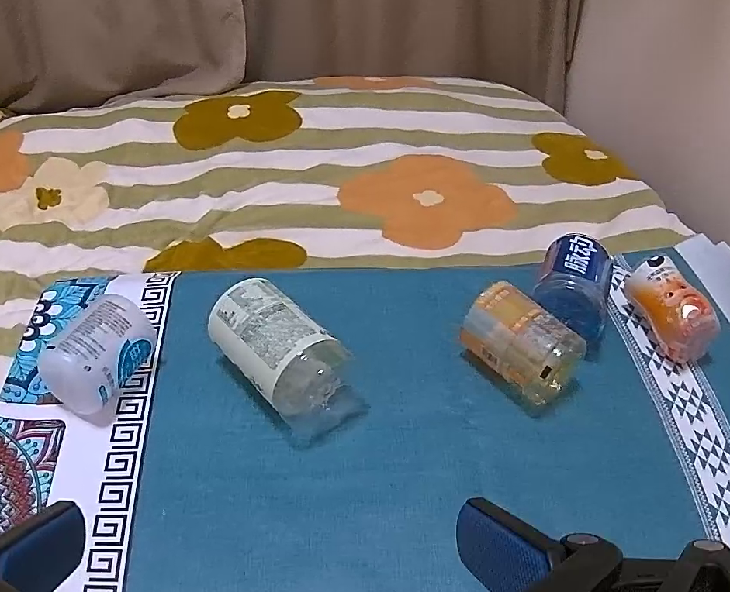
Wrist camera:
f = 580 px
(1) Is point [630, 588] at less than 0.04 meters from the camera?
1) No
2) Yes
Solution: 1)
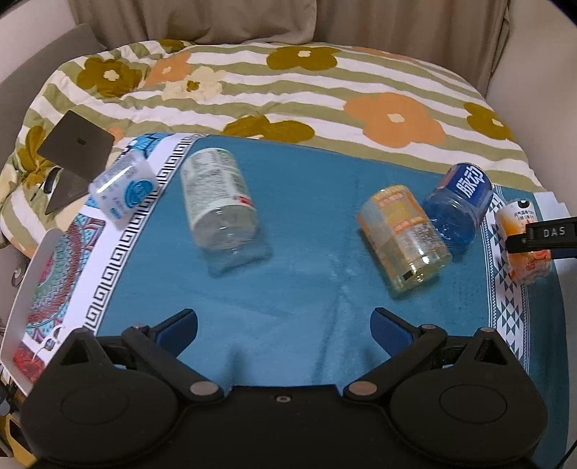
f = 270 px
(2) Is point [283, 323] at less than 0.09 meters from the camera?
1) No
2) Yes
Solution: 1)
